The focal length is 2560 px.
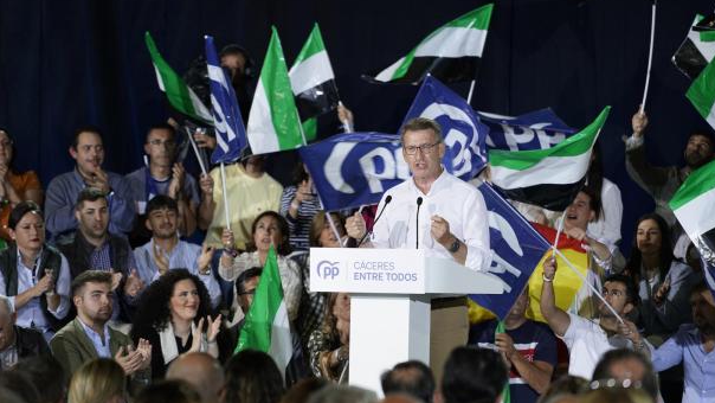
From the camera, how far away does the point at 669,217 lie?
1801cm

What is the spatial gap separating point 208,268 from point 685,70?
354cm

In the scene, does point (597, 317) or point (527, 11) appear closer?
point (597, 317)

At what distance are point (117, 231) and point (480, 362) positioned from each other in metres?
8.79

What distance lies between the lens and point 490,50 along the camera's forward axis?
2011cm

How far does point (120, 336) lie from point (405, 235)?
8.67 feet

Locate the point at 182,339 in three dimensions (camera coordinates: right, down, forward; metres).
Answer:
(-1.01, 0.79, 14.73)

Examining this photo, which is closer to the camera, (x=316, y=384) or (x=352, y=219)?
(x=316, y=384)

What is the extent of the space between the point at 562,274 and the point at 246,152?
3197 mm

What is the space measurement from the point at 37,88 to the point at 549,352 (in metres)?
6.63

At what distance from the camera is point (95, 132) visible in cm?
1738

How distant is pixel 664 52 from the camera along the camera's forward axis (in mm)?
19738

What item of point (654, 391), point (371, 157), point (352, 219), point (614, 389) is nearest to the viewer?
point (614, 389)

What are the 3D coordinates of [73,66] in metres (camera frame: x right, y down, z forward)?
(-2.18, -1.03, 19.66)

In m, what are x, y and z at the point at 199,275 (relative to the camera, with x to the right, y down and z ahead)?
(-1.01, 0.47, 16.43)

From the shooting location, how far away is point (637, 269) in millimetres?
16839

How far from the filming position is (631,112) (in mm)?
19723

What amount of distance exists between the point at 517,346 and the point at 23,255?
3.24m

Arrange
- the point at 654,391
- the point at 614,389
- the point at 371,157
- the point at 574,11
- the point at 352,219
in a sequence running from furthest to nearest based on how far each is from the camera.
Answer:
the point at 574,11 → the point at 371,157 → the point at 352,219 → the point at 654,391 → the point at 614,389

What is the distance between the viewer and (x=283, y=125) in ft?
55.3

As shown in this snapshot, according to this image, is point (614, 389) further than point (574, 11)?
No

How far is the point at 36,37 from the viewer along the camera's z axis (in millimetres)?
19561

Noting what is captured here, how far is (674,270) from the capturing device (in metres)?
16.4
